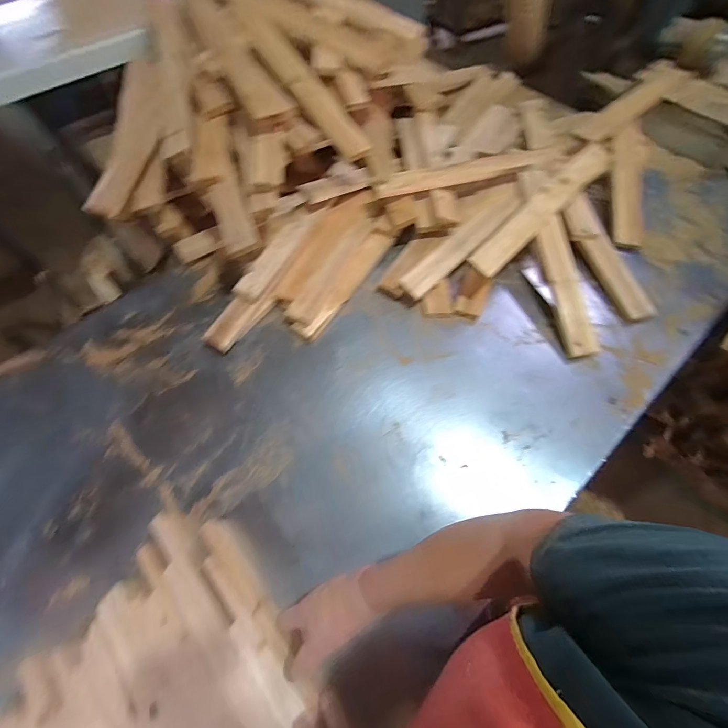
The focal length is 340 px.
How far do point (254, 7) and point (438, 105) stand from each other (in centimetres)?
59.1

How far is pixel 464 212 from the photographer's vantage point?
0.848 meters

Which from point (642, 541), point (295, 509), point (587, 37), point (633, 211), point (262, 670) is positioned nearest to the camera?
point (642, 541)

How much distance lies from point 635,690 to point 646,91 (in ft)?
5.468

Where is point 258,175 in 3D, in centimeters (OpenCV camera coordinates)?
(-24.4, -43.6, 78.2)

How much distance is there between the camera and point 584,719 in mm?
169

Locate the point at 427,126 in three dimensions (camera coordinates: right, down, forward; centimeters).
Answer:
(19.2, -71.8, 102.5)

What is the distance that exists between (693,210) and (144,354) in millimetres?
1594

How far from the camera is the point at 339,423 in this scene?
0.686 meters

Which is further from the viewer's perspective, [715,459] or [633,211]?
[715,459]

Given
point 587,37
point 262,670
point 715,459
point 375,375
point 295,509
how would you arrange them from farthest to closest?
1. point 587,37
2. point 715,459
3. point 375,375
4. point 295,509
5. point 262,670

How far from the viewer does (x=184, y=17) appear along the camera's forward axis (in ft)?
2.879

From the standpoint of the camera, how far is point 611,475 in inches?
50.35

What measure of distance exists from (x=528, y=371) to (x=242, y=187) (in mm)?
752

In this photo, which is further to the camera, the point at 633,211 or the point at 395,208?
the point at 633,211

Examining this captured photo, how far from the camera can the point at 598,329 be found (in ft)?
2.600

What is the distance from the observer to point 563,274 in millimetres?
783

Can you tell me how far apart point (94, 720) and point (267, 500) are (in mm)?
338

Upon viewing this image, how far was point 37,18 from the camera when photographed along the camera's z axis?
1100mm

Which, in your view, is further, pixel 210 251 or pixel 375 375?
pixel 210 251

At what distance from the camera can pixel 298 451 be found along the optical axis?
26.21 inches

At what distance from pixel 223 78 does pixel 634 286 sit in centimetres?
111.1

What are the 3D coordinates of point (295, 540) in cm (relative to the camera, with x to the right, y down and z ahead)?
(-11.9, 30.8, 59.0)
